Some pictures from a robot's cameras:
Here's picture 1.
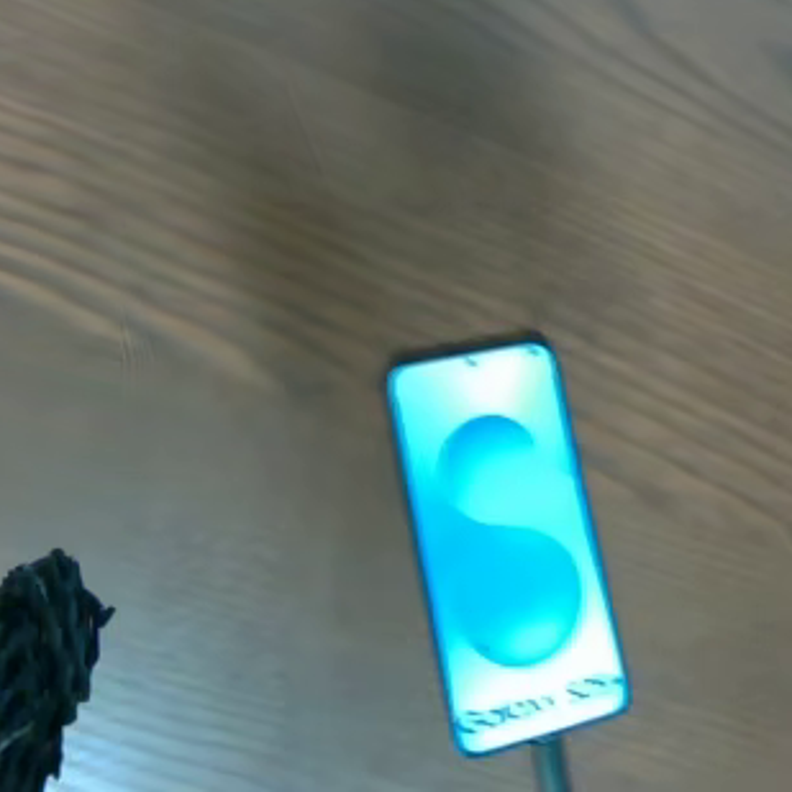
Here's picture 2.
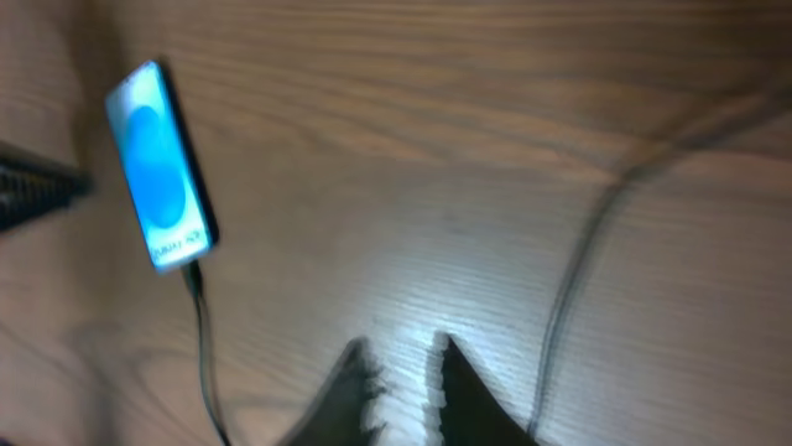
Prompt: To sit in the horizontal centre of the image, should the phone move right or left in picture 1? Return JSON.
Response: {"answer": "left"}

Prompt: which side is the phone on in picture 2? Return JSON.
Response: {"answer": "left"}

